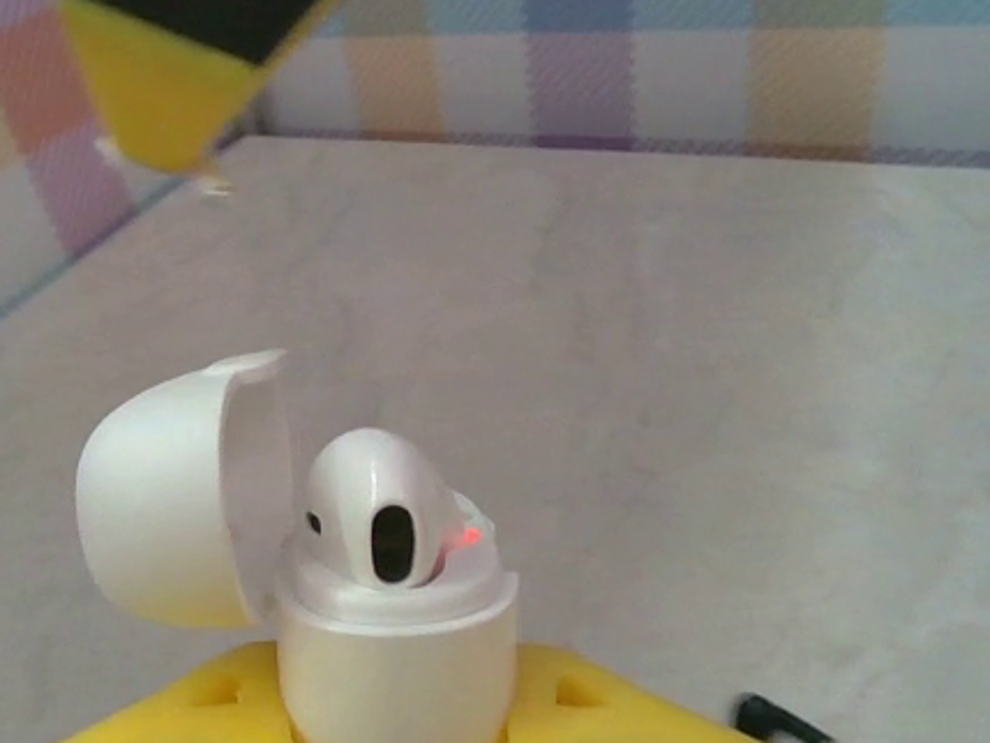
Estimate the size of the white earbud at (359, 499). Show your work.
Real span ≈ 1.2 cm
Endpoints: (313, 468), (441, 554)
Apparent span = √((441 − 313)² + (554 − 468)²) = 154 px
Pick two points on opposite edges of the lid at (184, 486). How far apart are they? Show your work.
Real span ≈ 2.0 cm
Endpoints: (175, 380), (196, 626)
Apparent span = √((196 − 175)² + (626 − 380)²) = 247 px
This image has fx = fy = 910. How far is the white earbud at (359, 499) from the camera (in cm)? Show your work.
Depth = focal length × real span ÷ apparent span = 910 × 1.2 ÷ 154 = 7.1 cm
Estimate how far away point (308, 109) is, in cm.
88.8
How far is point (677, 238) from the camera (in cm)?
58.3
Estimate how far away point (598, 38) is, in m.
0.718
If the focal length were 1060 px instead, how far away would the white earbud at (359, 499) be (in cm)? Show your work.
Depth = focal length × real span ÷ apparent span = 1060 × 1.2 ÷ 154 = 8.3 cm
